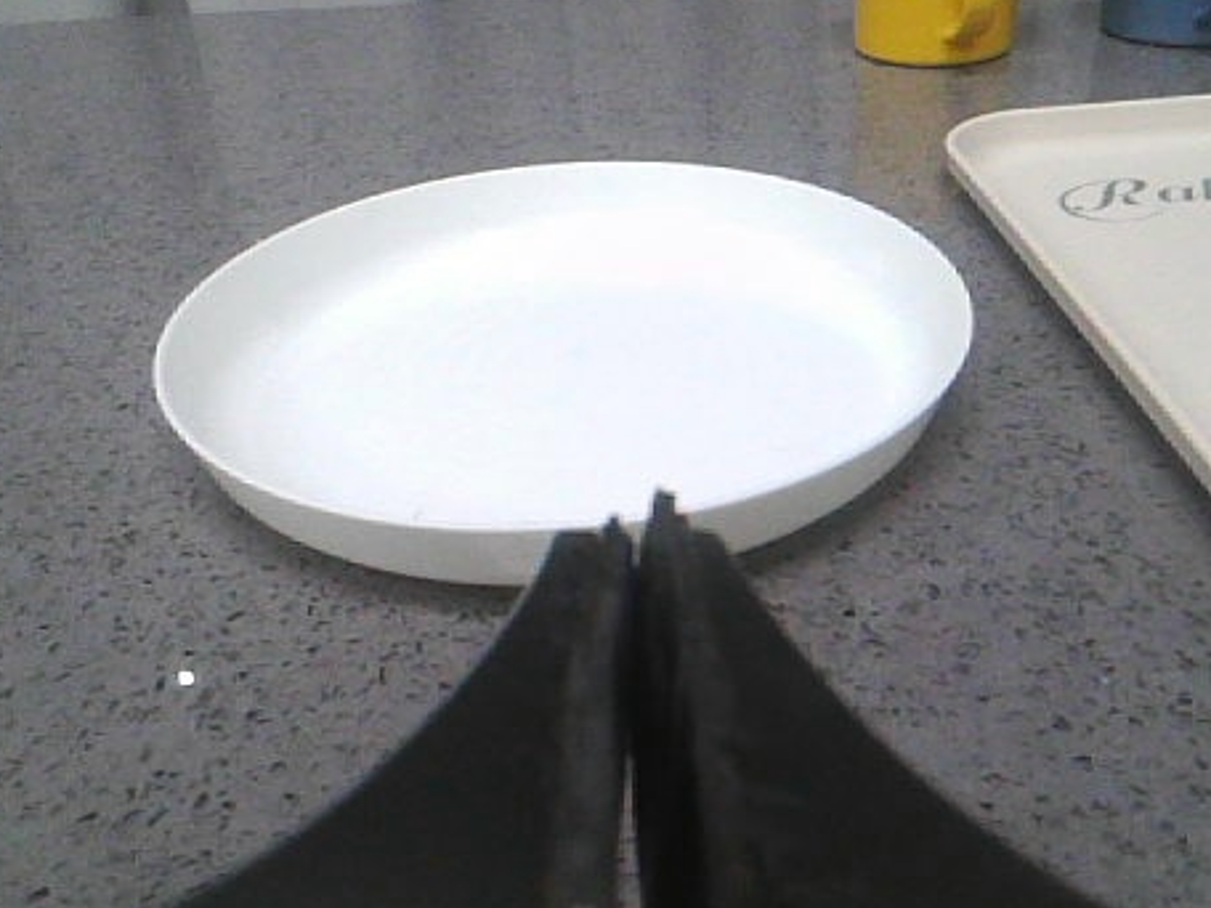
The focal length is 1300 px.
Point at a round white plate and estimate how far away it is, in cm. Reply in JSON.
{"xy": [559, 362], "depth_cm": 32.3}
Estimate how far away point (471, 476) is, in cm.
27.7
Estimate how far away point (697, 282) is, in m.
0.362
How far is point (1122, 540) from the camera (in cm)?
24.8
